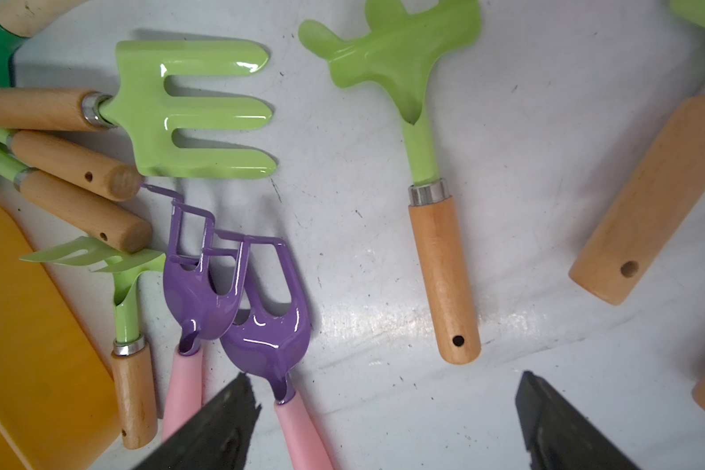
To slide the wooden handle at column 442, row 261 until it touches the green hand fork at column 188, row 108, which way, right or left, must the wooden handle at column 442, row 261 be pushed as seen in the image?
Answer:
left
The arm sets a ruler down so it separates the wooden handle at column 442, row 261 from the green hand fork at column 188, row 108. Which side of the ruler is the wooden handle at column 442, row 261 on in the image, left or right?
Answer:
right
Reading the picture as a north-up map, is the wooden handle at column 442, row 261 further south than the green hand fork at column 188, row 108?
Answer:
yes
